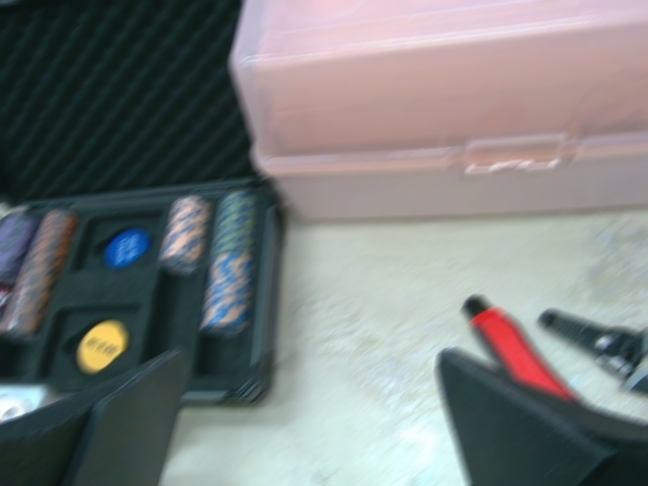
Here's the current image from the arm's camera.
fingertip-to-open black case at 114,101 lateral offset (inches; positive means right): -8.3
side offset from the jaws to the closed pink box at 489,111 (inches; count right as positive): 5.2
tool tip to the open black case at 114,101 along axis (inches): 14.5
